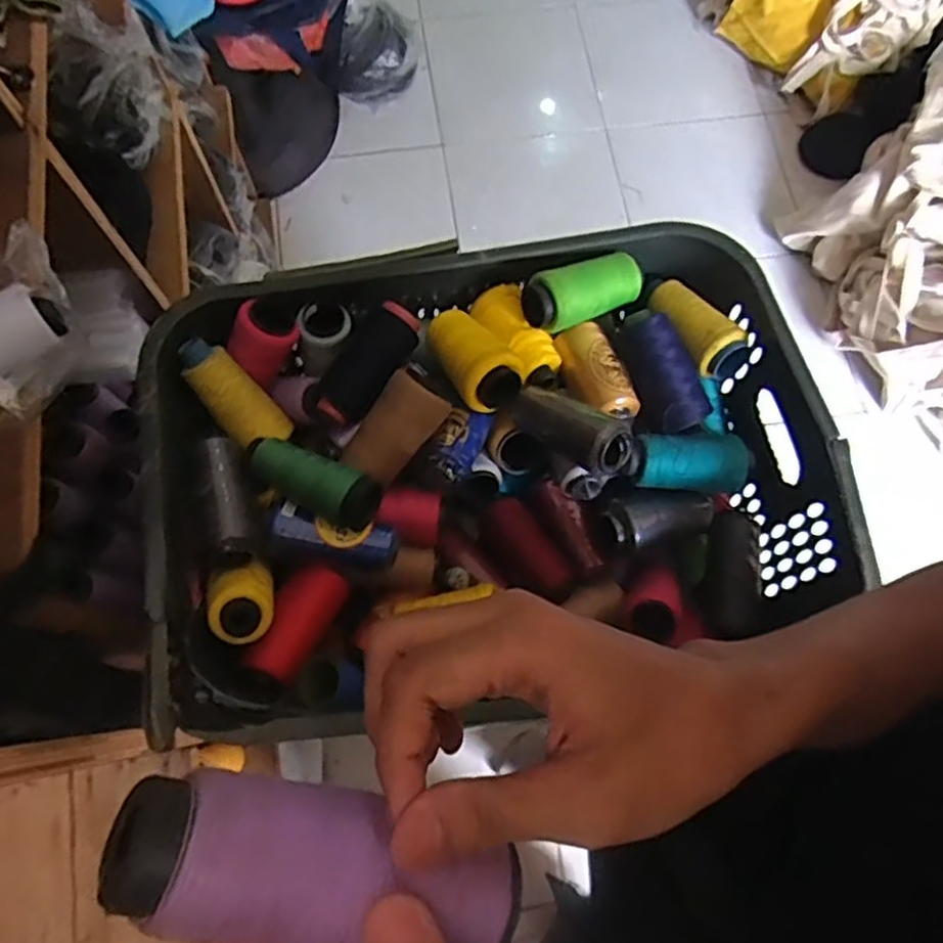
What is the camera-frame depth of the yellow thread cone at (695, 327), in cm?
66.2
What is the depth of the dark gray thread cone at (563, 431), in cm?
61.2
